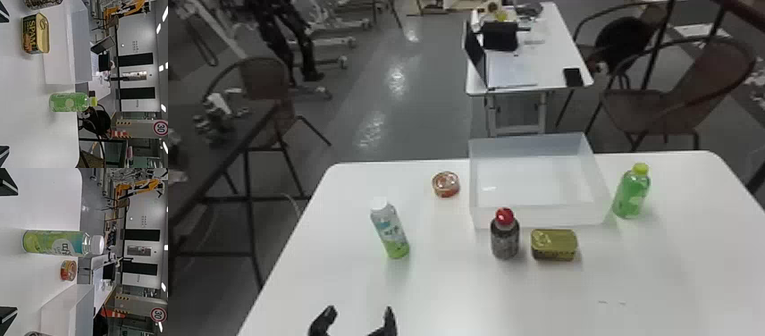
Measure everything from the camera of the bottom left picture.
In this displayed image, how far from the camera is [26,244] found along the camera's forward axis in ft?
1.12

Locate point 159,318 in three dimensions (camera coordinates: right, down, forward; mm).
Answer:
(2314, 2021, 4486)

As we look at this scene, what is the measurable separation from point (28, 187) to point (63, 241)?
0.16 meters

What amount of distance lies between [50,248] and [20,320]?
0.19 metres

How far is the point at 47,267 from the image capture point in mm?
454

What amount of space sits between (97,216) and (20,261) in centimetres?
376.6

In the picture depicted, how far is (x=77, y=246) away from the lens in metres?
0.30

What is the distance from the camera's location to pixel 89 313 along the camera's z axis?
663mm

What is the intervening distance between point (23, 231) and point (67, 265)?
22.1cm

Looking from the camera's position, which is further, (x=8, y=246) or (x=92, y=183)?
(x=92, y=183)

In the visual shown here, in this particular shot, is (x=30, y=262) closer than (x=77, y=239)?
No

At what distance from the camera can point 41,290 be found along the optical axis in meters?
0.43

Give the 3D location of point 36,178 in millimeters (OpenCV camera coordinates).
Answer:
(-117, -181, 378)

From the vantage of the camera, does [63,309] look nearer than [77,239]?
No

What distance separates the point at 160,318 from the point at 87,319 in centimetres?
478.4

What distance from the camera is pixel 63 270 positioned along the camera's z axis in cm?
52.9

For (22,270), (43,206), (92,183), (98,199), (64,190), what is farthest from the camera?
(98,199)

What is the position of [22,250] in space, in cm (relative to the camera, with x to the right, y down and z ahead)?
(-14.0, -0.4, 34.9)

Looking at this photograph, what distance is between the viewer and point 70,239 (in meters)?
0.31

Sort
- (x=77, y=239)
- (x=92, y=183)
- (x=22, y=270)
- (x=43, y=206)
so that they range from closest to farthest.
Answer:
1. (x=77, y=239)
2. (x=22, y=270)
3. (x=43, y=206)
4. (x=92, y=183)

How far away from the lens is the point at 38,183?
387 millimetres

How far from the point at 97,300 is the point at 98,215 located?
3030 millimetres

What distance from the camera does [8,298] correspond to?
1.056 ft
